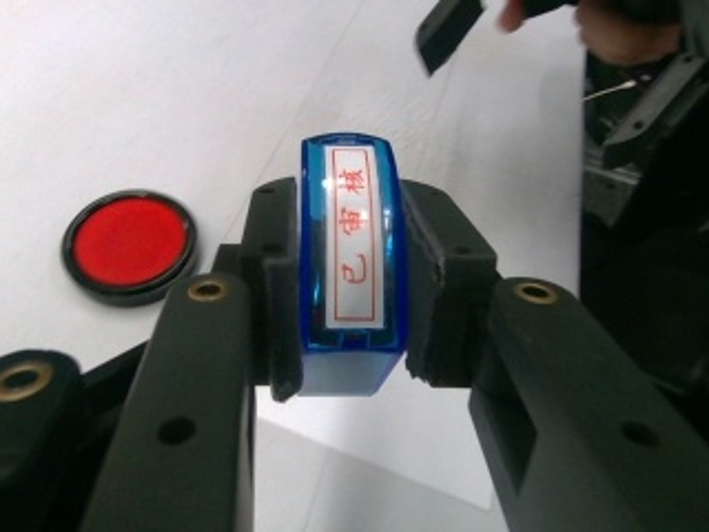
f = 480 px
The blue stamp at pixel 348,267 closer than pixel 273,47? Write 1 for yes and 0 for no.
1
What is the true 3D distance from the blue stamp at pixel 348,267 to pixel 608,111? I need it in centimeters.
84 cm
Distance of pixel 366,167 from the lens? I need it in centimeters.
9 cm
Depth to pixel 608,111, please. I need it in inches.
31 in
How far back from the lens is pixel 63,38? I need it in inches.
13 in
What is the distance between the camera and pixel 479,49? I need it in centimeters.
41 cm
